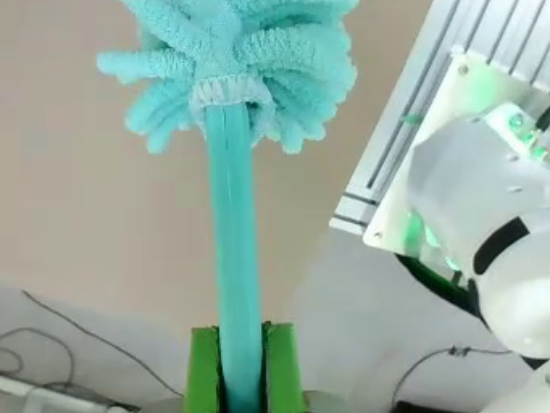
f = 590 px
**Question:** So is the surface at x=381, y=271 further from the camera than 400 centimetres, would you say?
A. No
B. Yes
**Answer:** A

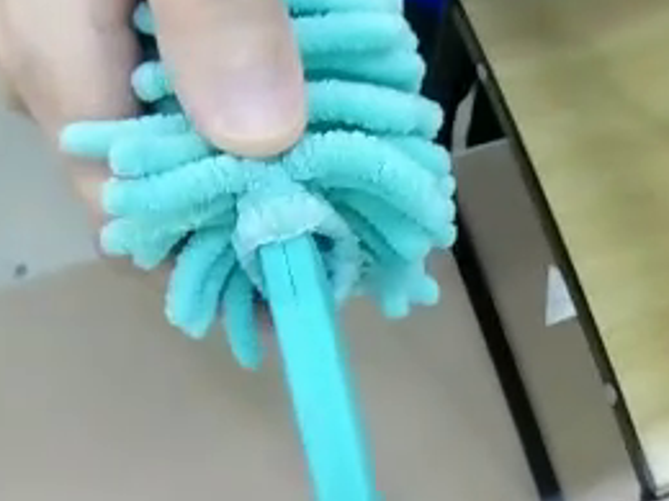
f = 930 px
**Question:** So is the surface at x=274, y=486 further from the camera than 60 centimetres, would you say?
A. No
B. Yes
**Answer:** A

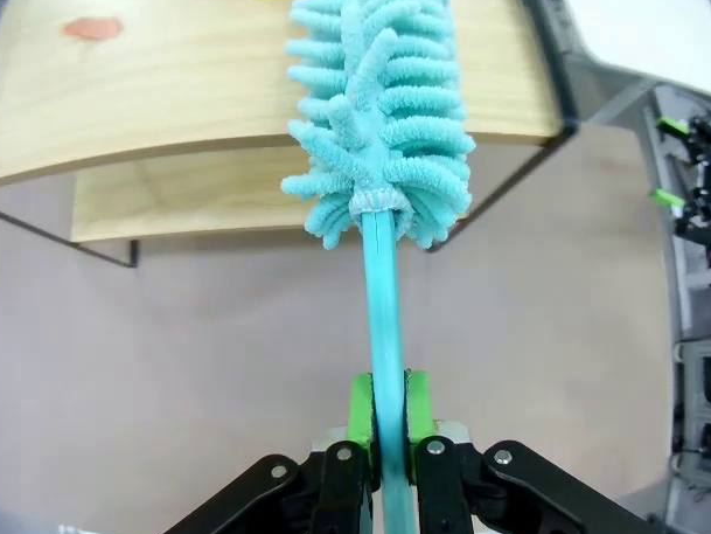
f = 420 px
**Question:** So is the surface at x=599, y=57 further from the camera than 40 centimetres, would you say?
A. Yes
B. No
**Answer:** A

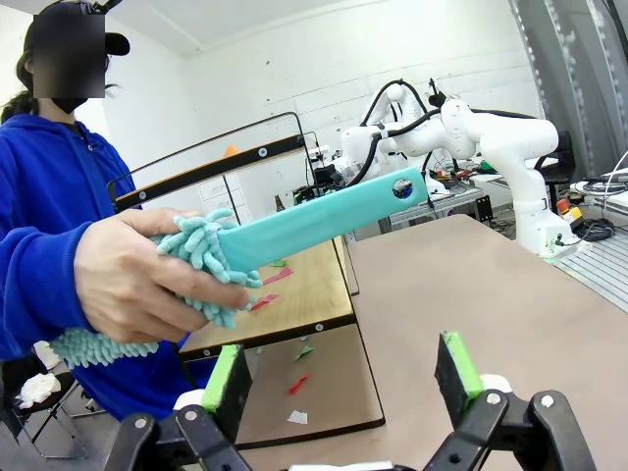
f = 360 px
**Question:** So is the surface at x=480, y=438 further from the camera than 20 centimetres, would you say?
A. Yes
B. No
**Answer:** B

